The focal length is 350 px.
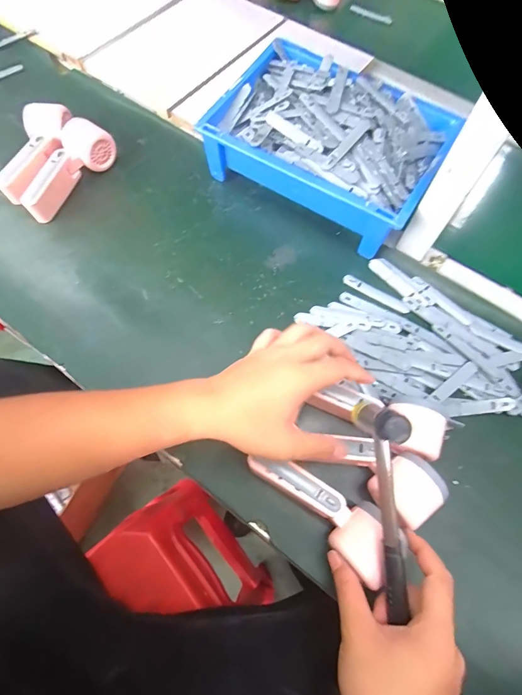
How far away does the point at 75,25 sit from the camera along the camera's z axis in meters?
1.08

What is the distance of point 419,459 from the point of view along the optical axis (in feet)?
1.20

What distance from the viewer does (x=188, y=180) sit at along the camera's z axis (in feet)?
1.78

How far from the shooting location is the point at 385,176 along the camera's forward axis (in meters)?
0.44

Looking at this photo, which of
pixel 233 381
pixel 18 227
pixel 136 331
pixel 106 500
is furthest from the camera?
pixel 106 500

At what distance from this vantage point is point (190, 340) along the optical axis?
44.8 cm

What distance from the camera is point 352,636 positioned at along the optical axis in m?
0.28

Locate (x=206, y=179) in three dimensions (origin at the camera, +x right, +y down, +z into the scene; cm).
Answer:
(-8.4, -25.9, 54.3)

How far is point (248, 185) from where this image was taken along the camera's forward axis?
1.787 feet

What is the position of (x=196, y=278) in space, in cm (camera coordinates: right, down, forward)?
(-8.8, -9.5, 48.2)

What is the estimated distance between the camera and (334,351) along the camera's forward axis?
343 mm

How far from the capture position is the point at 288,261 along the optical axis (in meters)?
0.49

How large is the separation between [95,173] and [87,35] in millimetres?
942

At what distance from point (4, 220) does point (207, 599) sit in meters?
0.66

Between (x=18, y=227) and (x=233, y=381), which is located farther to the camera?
(x=18, y=227)

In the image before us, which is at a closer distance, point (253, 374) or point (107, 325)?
point (253, 374)

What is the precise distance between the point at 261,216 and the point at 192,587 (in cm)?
58.5

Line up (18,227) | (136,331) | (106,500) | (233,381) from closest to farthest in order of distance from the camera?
(233,381)
(136,331)
(18,227)
(106,500)

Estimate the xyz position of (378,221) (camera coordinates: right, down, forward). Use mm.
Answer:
(145, -155, 435)

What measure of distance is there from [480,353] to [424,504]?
208 millimetres

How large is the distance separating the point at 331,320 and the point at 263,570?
826 mm

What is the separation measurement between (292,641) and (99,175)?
27.04 inches

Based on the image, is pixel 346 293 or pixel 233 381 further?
pixel 346 293
